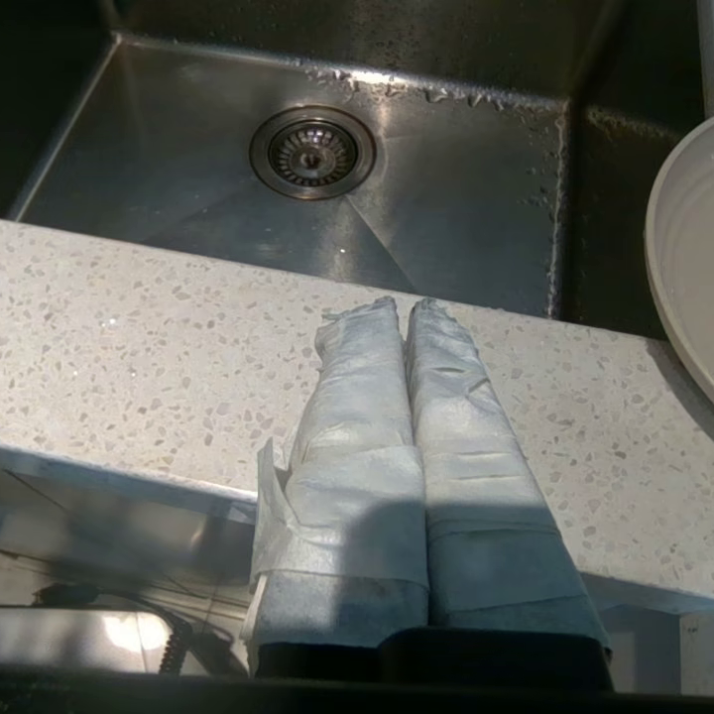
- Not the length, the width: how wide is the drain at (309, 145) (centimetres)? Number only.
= 12
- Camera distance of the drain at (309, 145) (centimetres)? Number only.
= 60
